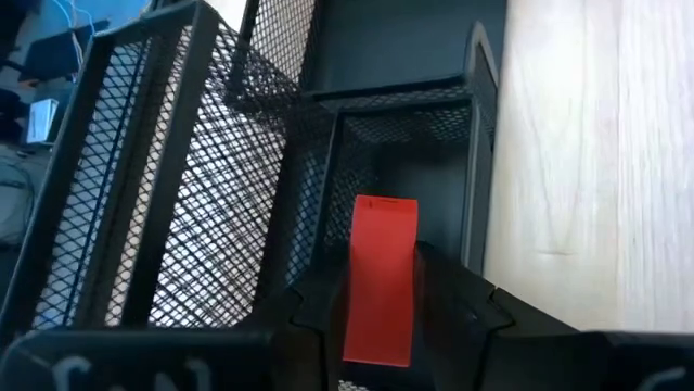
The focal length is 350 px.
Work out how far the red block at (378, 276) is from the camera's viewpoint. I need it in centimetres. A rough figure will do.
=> 10 cm
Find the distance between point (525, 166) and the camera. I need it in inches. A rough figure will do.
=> 5 in
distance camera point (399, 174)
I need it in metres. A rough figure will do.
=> 0.15 m
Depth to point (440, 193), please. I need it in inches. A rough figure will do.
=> 5 in
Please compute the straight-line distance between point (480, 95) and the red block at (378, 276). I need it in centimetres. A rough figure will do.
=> 7 cm
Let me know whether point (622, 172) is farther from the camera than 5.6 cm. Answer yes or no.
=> Yes
